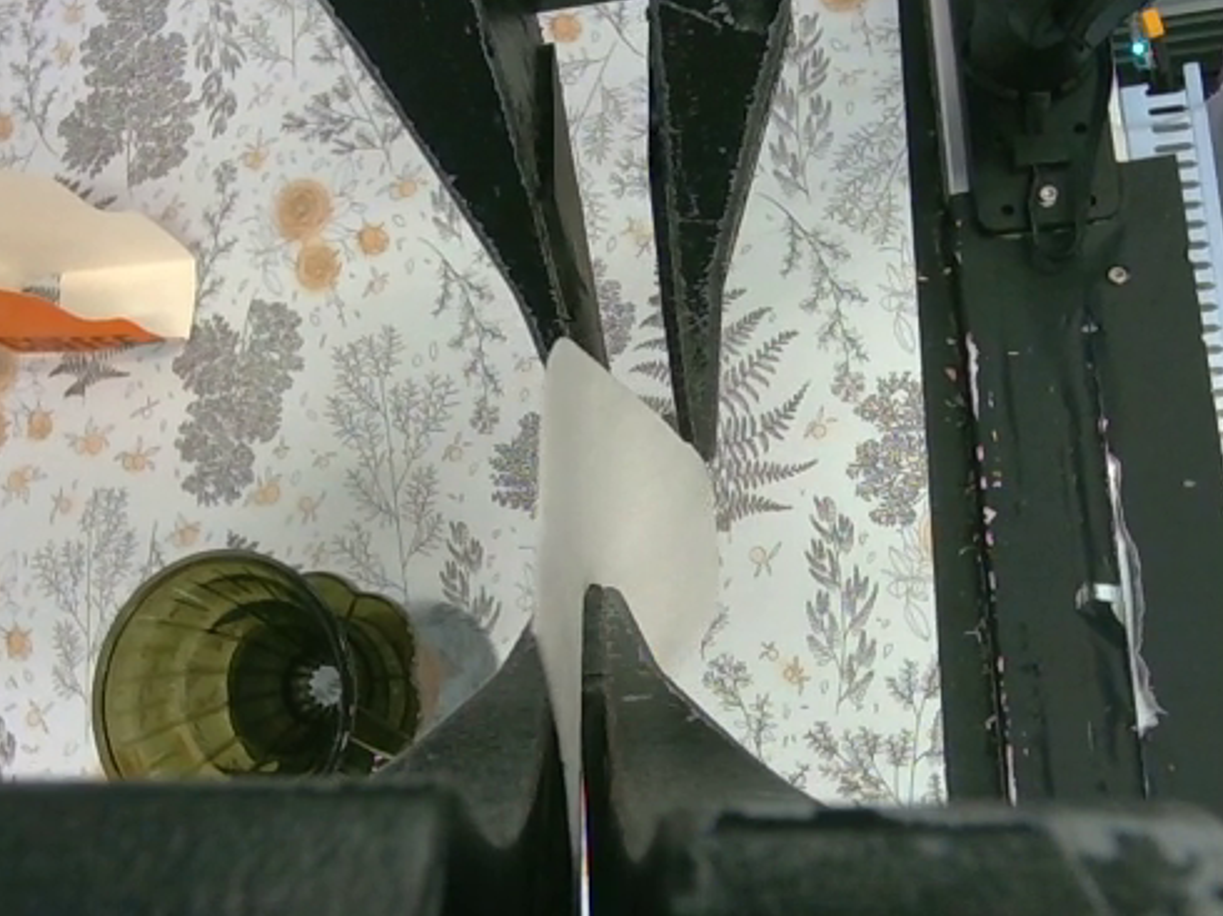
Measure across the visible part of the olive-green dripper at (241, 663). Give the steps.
Physical span: about 11.9 cm
Edges: (98, 663), (413, 663)
Span in the image = 413 - 98 = 315 px
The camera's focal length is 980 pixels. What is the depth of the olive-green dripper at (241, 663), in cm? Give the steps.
Distance from the camera = focal length * physical span / span in the image = 980 * 11.9 / 315 = 37.0 cm
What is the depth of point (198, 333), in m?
0.612
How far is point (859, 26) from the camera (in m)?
0.548
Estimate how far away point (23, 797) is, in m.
0.033
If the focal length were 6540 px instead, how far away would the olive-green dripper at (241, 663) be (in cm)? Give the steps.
Distance from the camera = focal length * physical span / span in the image = 6540 * 11.9 / 315 = 247.1 cm
